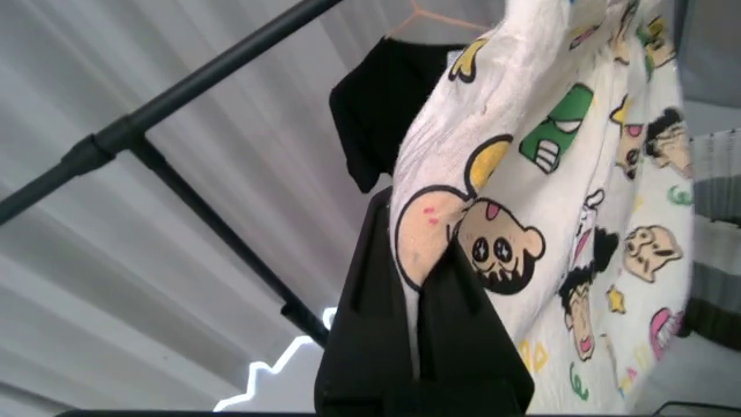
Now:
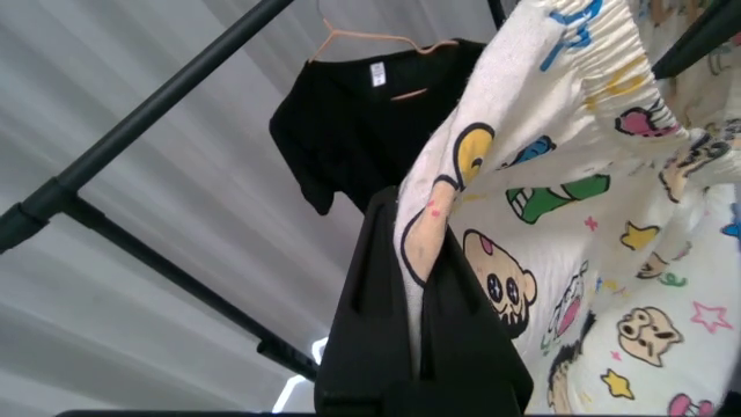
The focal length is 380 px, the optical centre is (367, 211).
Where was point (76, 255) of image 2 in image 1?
[128, 187]
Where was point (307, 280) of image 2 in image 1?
[334, 251]
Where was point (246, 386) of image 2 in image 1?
[258, 338]
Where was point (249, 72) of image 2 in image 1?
[319, 41]
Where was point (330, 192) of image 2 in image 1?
[376, 172]
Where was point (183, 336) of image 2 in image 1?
[210, 281]
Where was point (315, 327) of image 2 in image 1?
[329, 293]
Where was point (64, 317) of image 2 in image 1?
[108, 242]
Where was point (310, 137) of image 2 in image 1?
[370, 115]
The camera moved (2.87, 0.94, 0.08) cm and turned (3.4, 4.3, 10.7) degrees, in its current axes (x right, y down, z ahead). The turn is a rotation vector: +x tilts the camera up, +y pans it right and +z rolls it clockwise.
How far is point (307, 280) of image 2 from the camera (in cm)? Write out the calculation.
Match in image 1: (334, 251)
Lens distortion: small
Without the rotation = (334, 251) rotated by (-3.4, -4.3, -10.7) degrees = (315, 283)
Disparity in x = 315 - 307 = 8 px, too small to triangulate
Estimated depth ~ 140.6 cm
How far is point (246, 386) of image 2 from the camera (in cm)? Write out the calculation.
Match in image 1: (258, 338)
Lens distortion: small
Without the rotation = (258, 338) rotated by (-3.4, -4.3, -10.7) degrees = (253, 389)
Disparity in x = 253 - 246 = 7 px, too small to triangulate
Estimated depth ~ 140.3 cm
